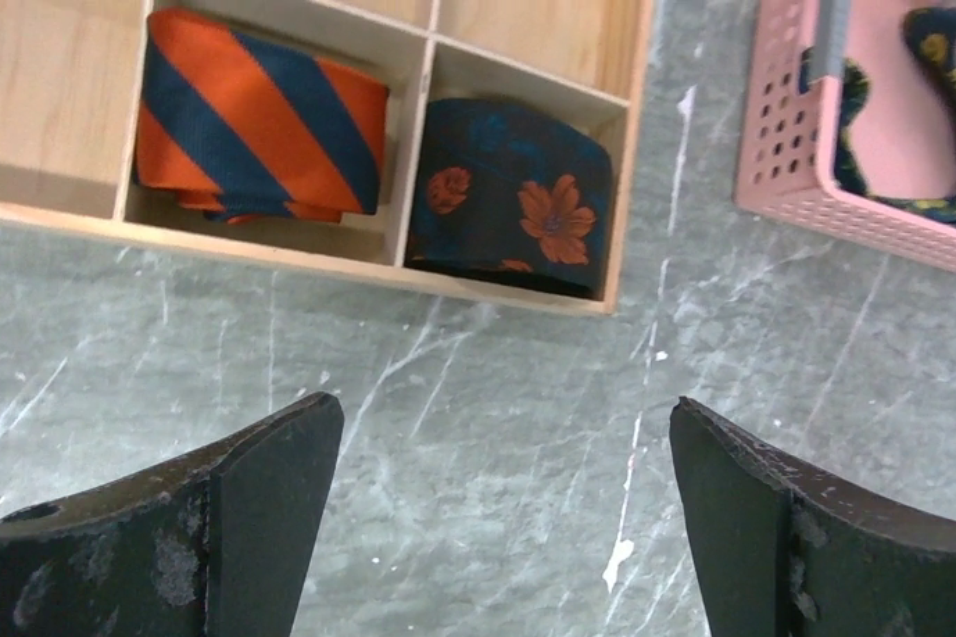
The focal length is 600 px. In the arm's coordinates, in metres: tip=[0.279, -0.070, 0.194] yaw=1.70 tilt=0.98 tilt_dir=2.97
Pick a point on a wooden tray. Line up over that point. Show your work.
Wooden tray: at (40, 56)
Where the gripper would land: (375, 376)
Offset right in the image ≈ -0.145 m
Offset up in the image ≈ 0.137 m
Image right, in the arm's axes = (cos(yaw), sin(yaw)) = (cos(1.70), sin(1.70)) = (-0.129, 0.992)
Image up, in the arm's axes = (-sin(yaw), cos(yaw)) = (-0.992, -0.129)
Move = offset right × image right + offset up × image up = -0.145 × (-0.129, 0.992) + 0.137 × (-0.992, -0.129) = (-0.117, -0.162) m
New position = tip + move = (0.279, -0.070) + (-0.117, -0.162) = (0.162, -0.232) m
Distance to move = √((-0.117)² + (-0.162)²) = 0.200 m
Already lined up (within 0.02 m)? 0.200 ≥ 0.02, so no
